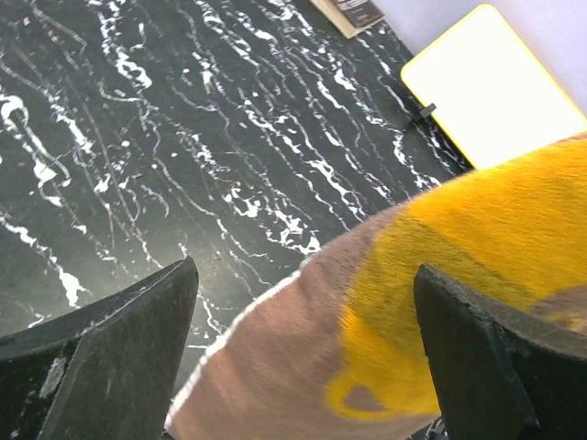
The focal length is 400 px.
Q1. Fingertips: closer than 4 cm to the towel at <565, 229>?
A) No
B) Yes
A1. A

